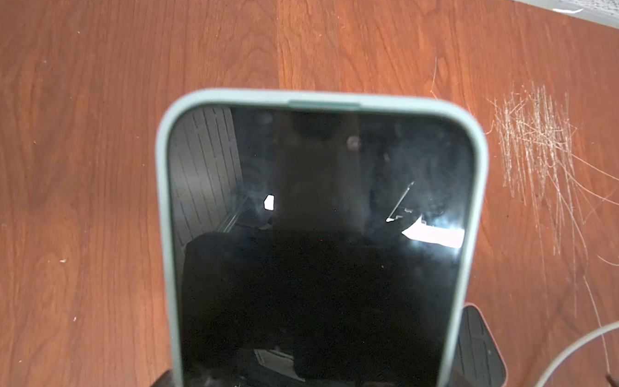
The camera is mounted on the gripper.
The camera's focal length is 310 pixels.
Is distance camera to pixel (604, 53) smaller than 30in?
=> Yep.
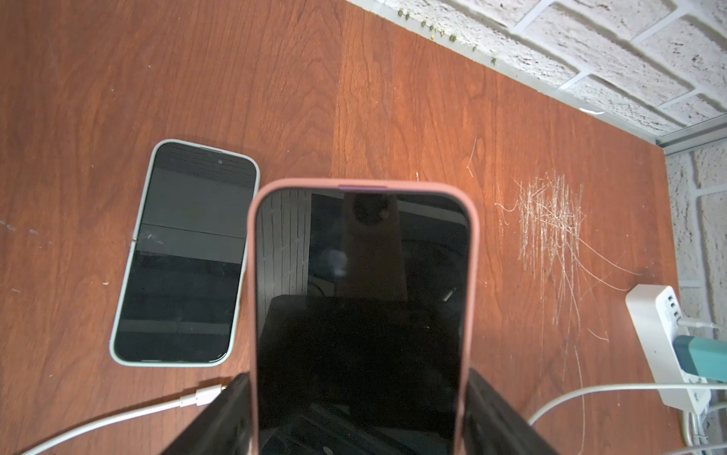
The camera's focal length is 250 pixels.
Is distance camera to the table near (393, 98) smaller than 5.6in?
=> Nope.
